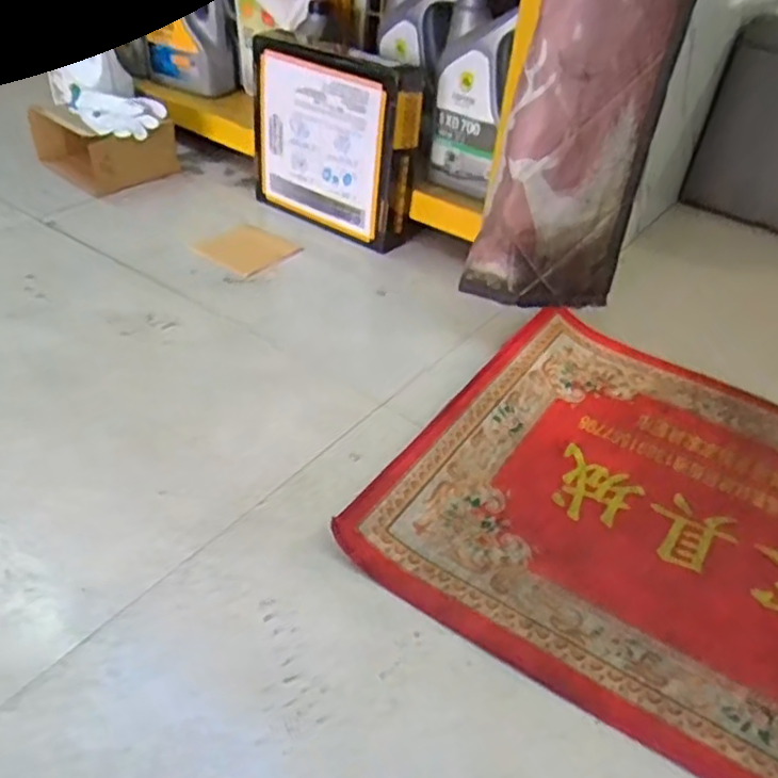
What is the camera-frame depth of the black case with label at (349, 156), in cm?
129.9
